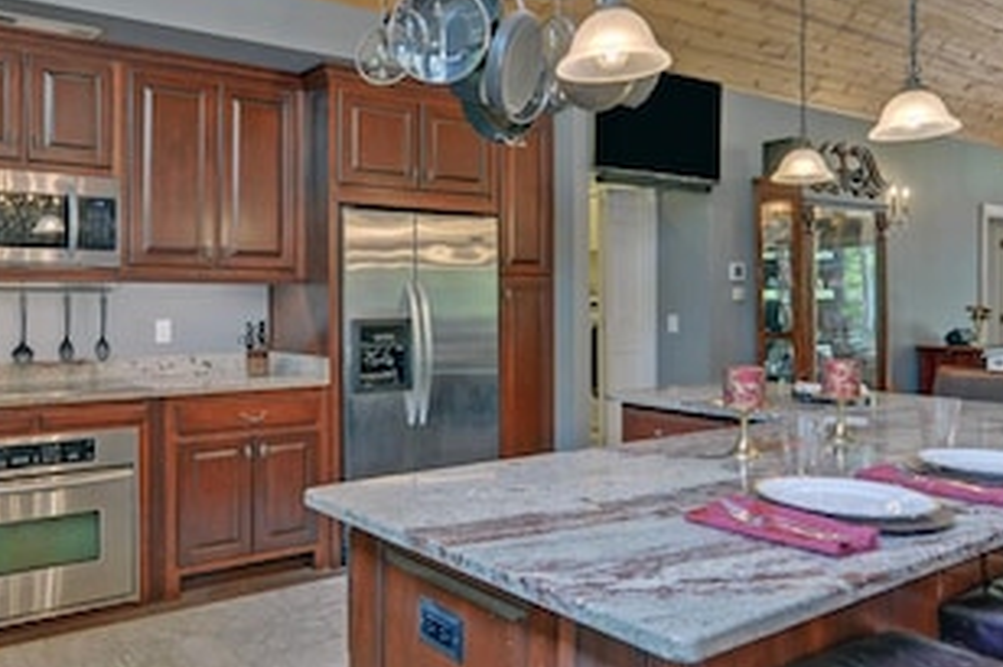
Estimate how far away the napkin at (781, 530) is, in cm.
147.5
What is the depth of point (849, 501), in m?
1.61
